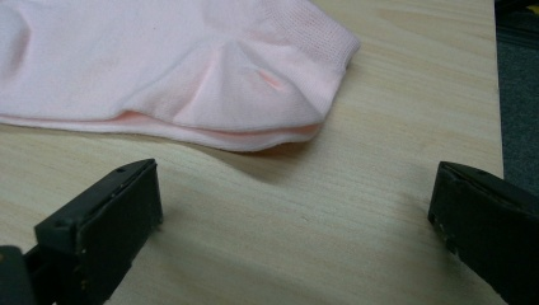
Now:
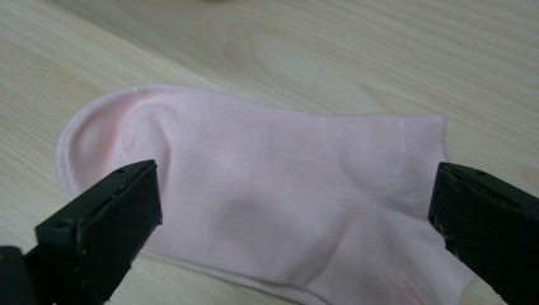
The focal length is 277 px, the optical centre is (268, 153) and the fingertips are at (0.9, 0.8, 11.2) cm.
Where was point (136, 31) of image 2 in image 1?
out of view
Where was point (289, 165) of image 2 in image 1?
[155, 30]
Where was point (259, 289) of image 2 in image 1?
[122, 131]
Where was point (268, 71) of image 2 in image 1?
out of view
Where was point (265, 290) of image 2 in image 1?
[127, 131]
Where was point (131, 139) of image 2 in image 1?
out of view
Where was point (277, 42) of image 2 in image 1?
out of view
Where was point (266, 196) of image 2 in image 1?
[131, 53]
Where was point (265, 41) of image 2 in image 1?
out of view
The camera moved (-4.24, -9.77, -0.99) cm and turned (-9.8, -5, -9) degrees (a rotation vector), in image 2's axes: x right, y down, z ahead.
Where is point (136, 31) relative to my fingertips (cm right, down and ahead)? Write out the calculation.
Match in image 1: out of view, so can't triangulate
Estimated depth ≈ 16.2 cm
Right of the camera = (x - centre x) × depth / focal length = (136 - 268) × 16.2 / 277 = -7.7 cm
Down from the camera = (y - centre y) × depth / focal length = (31 - 153) × 16.2 / 277 = -7.1 cm
From the fingertips = (right, down, depth) - fingertips = (-7.7, -7.1, 16.2) - (0.9, 0.8, 11.2) = (-8.6, -7.9, 5.0) cm
Would the fingertips close on that exact spot? no
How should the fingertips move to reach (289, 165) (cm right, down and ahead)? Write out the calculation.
Match in image 1: (155, 30)
Lens distortion: small
With the camera's turn undone = (155, 30) rotated by (9.8, 5, 9) degrees = (198, -43)
Parallax in y = -43 - 165 = -208 px
Pixels from centre = -43 - 153 = -196 px
Depth = (focal length × move down - pixels from centre × move ahead) / parallax = (277 × (-9.77) - (-196) × (-0.99)) / (-208) = (-2706.29 - 194.04) / (-208) = -2900.33 / (-208) = 13.9 cm
Right of the camera = (x - centre x) × depth / focal length = (289 - 268) × 13.9 / 277 = 1.1 cm
Down from the camera = (y - centre y) × depth / focal length = (165 - 153) × 13.9 / 277 = 0.6 cm
From the fingertips = (right, down, depth) - fingertips = (1.1, 0.6, 13.9) - (0.9, 0.8, 11.2) = (0.2, -0.2, 2.7) cm
Would the fingertips close on that exact spot? no
